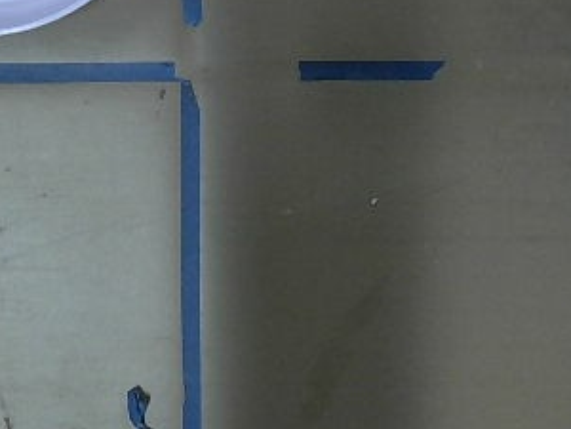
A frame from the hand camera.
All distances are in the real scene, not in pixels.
The distance of point (288,52) from point (103,164) is about 4.5 inches.
The photo places point (78,90) at a depth of 17.6 inches.
Going straight from point (472,292) to point (78,90) covers 9.3 inches.
The straight-line distance between point (252,273) and point (200,224) is 1.5 inches.
The photo places point (288,52) at a depth of 17.8 inches.
The range from the camera to point (103,164) is 18.0 inches.
